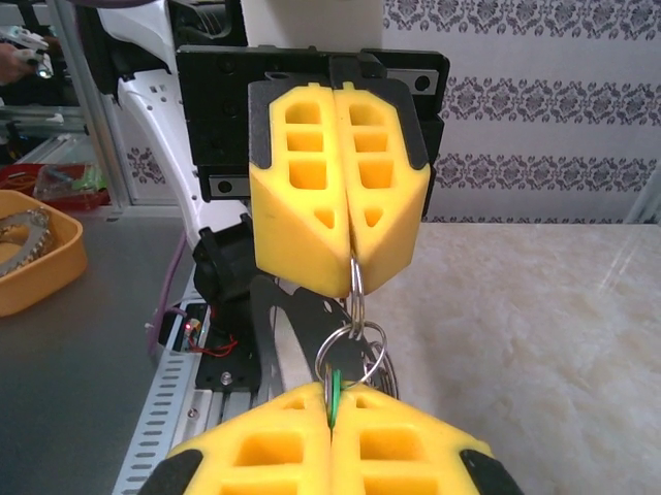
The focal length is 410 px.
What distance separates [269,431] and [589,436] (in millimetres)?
472

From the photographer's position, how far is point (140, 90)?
0.424 metres

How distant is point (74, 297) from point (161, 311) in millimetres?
136

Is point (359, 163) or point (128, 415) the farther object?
point (128, 415)

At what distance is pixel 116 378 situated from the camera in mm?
450

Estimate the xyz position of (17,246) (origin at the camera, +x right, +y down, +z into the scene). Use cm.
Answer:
(-47.8, -0.7, 61.2)

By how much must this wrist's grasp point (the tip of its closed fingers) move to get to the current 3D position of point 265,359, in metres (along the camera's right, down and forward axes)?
(-0.077, 0.091, 0.385)

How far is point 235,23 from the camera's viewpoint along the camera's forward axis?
235mm

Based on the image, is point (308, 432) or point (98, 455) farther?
point (98, 455)

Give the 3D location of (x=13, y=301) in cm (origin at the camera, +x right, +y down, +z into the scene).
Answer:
(-39.6, 6.2, 50.2)

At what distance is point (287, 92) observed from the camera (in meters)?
0.125

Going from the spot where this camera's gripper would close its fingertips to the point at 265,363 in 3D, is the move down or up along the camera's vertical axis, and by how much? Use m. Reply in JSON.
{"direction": "down", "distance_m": 0.095}

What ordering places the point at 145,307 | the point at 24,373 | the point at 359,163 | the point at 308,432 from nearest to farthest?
the point at 308,432 < the point at 359,163 < the point at 24,373 < the point at 145,307

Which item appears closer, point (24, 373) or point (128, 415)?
point (128, 415)

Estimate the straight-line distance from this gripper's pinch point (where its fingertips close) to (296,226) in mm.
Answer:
44

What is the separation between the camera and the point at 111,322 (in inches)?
20.27

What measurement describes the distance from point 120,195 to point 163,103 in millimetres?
360

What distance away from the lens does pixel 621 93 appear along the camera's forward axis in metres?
0.681

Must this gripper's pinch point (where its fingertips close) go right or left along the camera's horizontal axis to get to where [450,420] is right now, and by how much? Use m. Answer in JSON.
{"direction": "right", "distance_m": 0.126}

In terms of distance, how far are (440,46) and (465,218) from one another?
13.02 inches

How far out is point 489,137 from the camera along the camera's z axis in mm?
719

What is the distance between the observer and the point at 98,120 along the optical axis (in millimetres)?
647

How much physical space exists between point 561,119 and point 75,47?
78.4 centimetres

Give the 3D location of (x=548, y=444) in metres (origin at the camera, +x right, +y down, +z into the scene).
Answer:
(0.222, 0.196, 0.408)

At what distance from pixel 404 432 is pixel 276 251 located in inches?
2.36

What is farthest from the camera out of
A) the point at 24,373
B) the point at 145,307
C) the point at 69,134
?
the point at 69,134

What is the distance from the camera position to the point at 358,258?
98 mm
